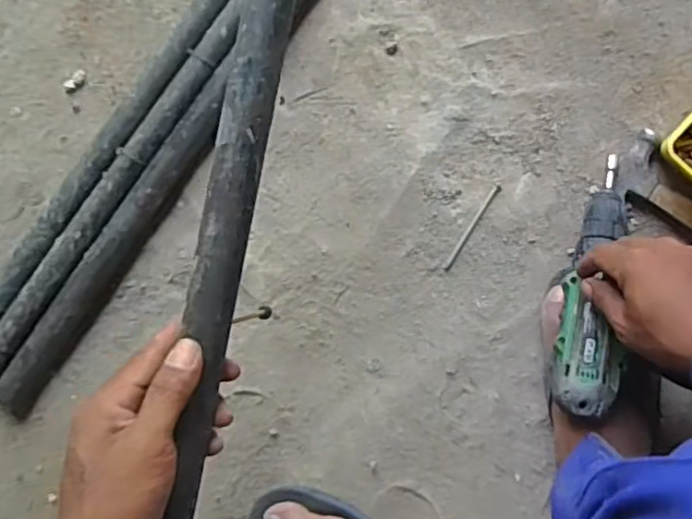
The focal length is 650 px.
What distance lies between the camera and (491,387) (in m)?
0.620

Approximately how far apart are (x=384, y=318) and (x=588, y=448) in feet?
0.747

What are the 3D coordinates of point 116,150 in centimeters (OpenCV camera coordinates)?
(-21.6, -11.1, 68.6)

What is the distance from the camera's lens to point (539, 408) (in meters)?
0.605

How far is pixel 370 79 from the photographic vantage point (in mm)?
655

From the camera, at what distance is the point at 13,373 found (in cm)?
70.5

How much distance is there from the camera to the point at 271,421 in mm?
670

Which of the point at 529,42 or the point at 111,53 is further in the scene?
the point at 111,53

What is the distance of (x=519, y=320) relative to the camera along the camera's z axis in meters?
0.610

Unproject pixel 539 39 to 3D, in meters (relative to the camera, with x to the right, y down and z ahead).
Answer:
(0.194, -0.222, 0.609)

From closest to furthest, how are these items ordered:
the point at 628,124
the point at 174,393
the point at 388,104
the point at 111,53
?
the point at 174,393 < the point at 628,124 < the point at 388,104 < the point at 111,53

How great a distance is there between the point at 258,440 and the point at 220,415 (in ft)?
0.743

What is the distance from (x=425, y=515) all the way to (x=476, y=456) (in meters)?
0.070

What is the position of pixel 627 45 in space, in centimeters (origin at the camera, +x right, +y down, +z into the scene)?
(27.6, -20.9, 57.7)

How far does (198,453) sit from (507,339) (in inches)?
11.68

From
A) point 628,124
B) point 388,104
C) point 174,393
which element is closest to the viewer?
point 174,393

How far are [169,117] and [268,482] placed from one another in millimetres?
366

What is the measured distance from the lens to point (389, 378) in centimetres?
64.3

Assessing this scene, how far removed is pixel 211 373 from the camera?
0.444 metres

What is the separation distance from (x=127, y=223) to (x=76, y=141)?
12.3 centimetres

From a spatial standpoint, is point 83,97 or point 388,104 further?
point 83,97

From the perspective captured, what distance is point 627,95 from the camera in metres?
0.583

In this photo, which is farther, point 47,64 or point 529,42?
point 47,64
